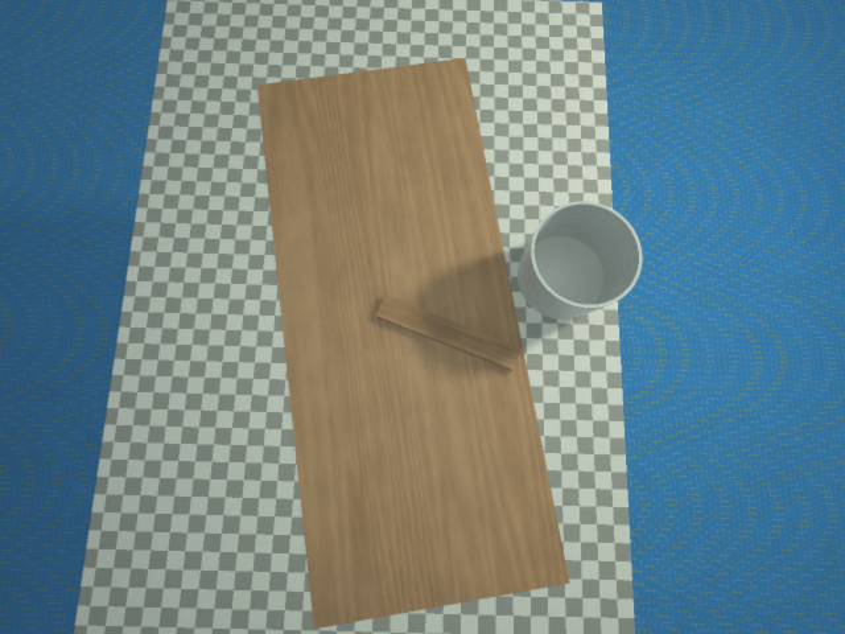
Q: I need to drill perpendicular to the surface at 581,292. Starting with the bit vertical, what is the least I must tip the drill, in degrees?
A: 0
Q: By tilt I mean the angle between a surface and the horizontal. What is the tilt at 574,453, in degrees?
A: 0
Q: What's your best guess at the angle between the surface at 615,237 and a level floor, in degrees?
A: 87
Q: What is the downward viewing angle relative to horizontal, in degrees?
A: 79
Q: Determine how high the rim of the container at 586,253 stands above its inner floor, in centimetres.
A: 8.0
